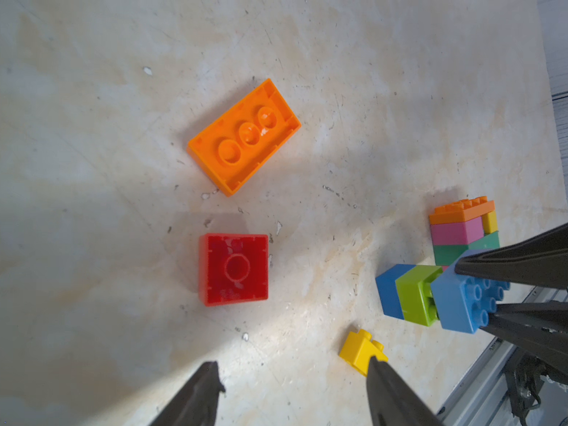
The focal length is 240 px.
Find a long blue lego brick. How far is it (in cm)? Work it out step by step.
Position in the image: (466, 297)
Edge pixels: (453, 330), (473, 277)
Size in pixels = √((473 - 453)² + (330 - 277)²) = 57 px
Real size ≈ 3.5 cm
Distance = focal length × real size / size in pixels = 240 × 3.5 / 57 = 14.7 cm
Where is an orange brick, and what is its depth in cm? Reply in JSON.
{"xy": [239, 141], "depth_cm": 13.2}
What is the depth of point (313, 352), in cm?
16.4
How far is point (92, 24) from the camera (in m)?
0.111
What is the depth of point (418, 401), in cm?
7.2
